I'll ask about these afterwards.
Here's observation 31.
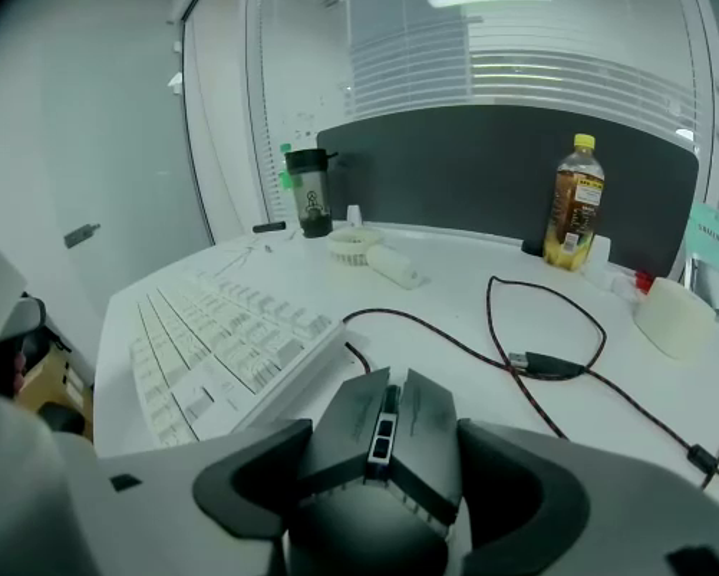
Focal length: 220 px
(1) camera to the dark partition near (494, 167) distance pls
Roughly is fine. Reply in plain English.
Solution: From where the picture was taken, the dark partition near (494, 167) is about 13 inches away.
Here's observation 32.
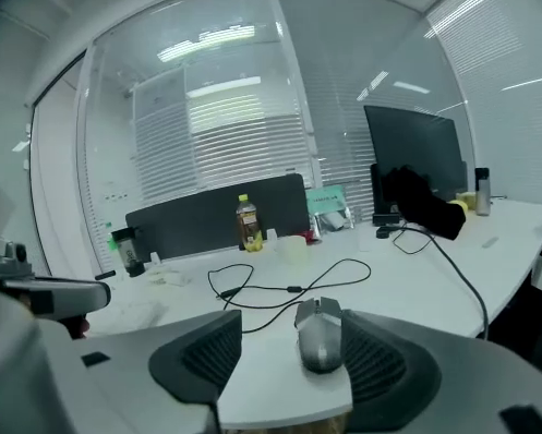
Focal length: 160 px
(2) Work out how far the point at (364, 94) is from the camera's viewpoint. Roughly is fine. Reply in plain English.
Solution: Looking through the camera, the point at (364, 94) is about 25 inches away.
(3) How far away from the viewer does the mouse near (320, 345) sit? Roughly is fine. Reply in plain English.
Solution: Looking through the camera, the mouse near (320, 345) is about 5 inches away.
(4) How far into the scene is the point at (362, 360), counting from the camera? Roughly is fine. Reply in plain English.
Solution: The estimated depth of the point at (362, 360) from the camera is 2 inches.
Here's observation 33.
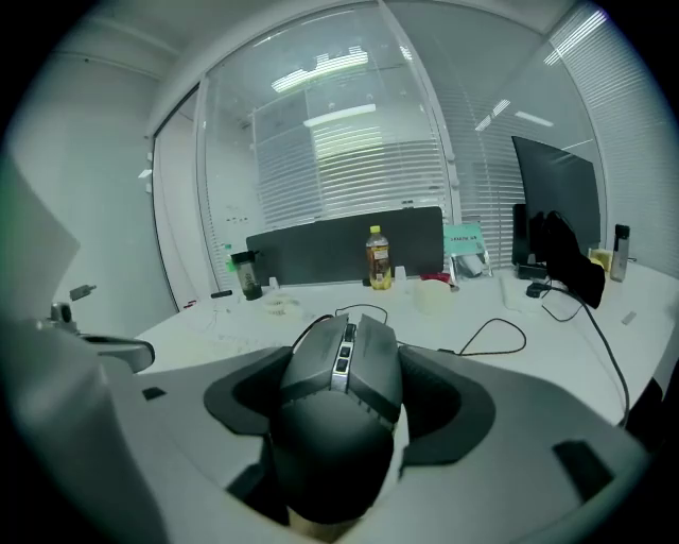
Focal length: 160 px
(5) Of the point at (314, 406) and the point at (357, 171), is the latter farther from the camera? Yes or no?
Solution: yes
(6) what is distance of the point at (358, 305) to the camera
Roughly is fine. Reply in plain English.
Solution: The camera depth at the point at (358, 305) is 17 inches.
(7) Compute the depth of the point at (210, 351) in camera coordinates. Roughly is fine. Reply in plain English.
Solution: From where the picture was taken, the point at (210, 351) is about 10 inches away.
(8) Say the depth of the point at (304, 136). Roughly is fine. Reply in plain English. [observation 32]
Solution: The range from the camera to the point at (304, 136) is 26 inches.
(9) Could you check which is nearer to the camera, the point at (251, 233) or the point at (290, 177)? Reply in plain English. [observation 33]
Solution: Out of the point at (251, 233) and the point at (290, 177), closest to the camera is the point at (290, 177).
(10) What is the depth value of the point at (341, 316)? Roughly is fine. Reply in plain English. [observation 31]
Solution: The camera is separated from the point at (341, 316) by 8 inches.
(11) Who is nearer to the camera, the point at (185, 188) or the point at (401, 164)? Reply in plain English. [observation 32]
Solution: Checking the point at (185, 188) against the point at (401, 164), the one with less depth is the point at (401, 164).
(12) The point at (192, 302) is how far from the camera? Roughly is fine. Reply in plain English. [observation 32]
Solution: The distance between the lens and the point at (192, 302) is 13 inches.
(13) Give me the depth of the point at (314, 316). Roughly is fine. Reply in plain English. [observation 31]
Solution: Judging by eye, the point at (314, 316) is 6 inches from the camera.
